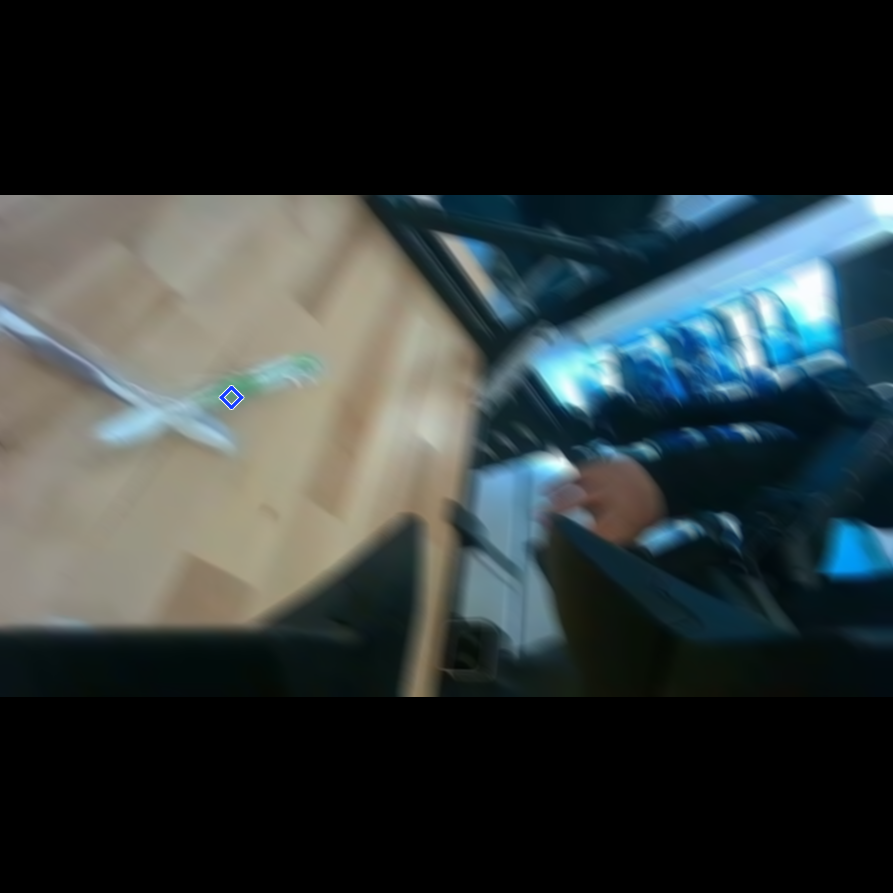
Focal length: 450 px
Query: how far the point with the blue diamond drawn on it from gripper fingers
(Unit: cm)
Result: 25.9 centimetres
